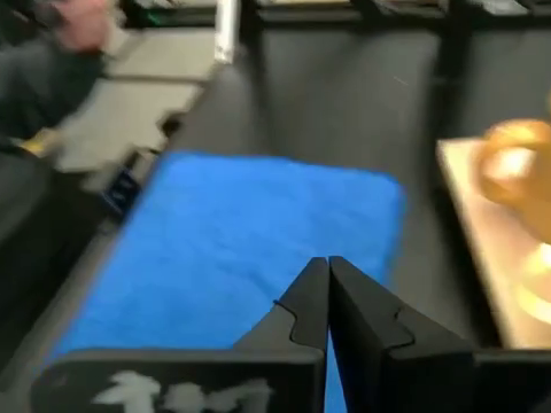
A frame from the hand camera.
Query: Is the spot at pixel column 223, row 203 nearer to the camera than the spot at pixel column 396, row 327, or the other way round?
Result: The spot at pixel column 396, row 327.
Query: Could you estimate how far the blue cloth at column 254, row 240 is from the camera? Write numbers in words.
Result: Three hundred seventy millimetres.
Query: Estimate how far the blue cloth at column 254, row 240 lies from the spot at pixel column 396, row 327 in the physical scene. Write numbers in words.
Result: Three hundred eleven millimetres.
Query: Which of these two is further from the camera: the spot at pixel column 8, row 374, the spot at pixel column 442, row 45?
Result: The spot at pixel column 442, row 45.
